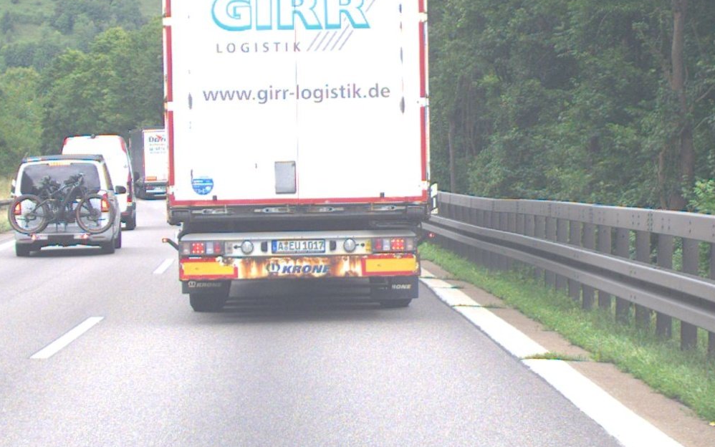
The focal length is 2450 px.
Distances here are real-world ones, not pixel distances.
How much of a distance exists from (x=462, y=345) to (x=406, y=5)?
3620 millimetres

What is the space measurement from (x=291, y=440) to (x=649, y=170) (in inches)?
1328

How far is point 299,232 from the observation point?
26641mm

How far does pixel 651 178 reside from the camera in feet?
163

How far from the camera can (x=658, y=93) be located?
48295mm

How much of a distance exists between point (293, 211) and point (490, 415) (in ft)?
26.4

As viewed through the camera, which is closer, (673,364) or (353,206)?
(673,364)

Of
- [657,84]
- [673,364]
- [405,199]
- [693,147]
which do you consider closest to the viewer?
[673,364]

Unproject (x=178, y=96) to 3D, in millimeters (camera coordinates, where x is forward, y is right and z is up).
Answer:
(22839, -1665, 1173)

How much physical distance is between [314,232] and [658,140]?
1932 centimetres

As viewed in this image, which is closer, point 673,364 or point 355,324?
point 673,364

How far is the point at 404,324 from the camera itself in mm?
24092

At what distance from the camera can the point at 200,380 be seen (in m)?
17.9

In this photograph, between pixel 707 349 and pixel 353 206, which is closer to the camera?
pixel 707 349

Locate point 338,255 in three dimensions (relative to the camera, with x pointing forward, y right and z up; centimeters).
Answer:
(2325, -18, -30)

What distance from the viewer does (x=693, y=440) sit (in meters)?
13.9

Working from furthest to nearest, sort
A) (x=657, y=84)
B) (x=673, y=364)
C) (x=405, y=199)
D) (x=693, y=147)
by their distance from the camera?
(x=657, y=84), (x=693, y=147), (x=405, y=199), (x=673, y=364)

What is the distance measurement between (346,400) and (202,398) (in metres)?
1.04

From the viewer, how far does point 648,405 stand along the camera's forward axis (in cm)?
1597

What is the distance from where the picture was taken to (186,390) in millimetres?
17091

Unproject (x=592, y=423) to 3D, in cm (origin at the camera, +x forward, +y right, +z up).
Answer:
(1471, 140, -119)

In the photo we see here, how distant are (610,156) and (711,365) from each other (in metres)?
30.6

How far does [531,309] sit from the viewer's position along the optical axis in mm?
26830
